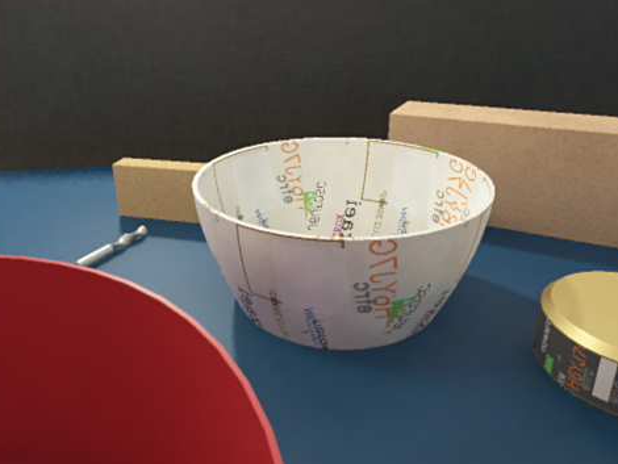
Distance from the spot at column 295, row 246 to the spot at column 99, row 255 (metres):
0.195 metres
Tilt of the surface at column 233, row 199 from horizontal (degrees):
75°
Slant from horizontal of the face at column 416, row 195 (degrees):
74°
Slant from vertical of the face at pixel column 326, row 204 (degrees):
20°
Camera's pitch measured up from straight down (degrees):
65°
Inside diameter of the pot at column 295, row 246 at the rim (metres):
0.170 metres
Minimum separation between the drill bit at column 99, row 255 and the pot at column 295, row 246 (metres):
0.091 metres
